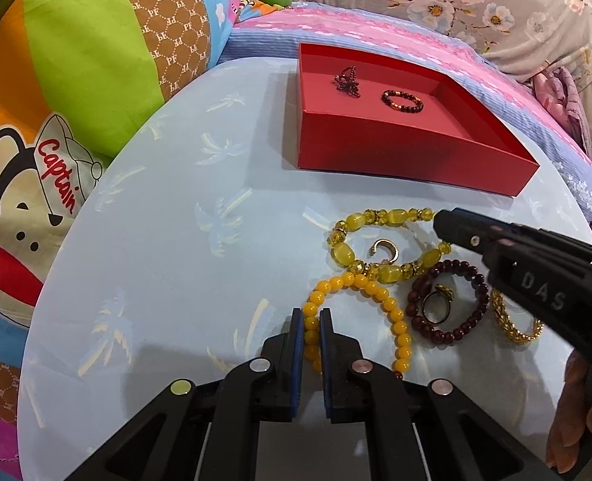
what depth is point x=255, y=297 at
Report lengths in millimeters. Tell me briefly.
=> The picture puts point x=255, y=297 at a depth of 133 millimeters.
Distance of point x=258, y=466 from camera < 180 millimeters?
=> Yes.
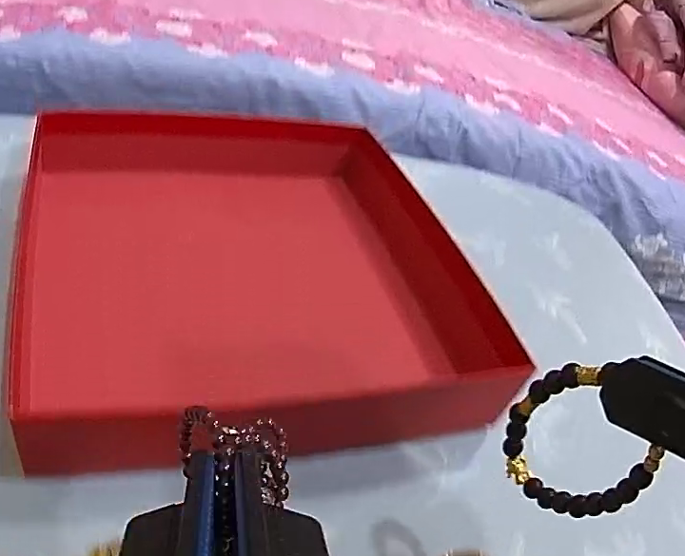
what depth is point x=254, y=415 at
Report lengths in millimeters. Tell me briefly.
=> The picture puts point x=254, y=415 at a depth of 218 millimeters.
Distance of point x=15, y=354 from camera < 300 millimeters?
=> Yes.
